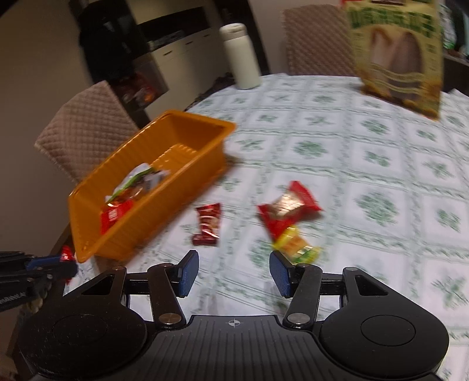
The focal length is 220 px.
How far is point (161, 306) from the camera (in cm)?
6.3
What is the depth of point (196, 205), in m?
0.297
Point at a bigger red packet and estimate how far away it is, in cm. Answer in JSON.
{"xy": [288, 205], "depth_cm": 21.8}
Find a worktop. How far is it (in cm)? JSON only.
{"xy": [352, 140], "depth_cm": 28.9}
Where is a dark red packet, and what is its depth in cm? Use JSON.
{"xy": [207, 225], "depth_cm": 25.2}
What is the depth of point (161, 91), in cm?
199.4
